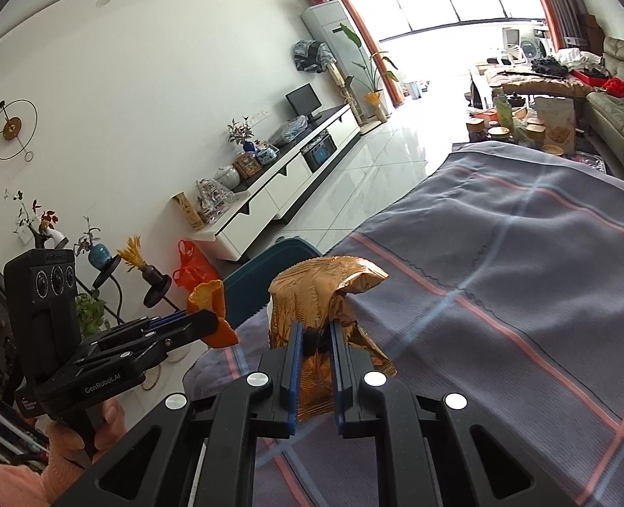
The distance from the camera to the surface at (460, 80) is 297 cm.
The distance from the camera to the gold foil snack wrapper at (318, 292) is 13 cm.
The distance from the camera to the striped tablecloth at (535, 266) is 14 cm.
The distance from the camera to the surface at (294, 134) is 217 cm.
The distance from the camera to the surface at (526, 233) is 15 cm.
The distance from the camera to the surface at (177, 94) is 155 cm.
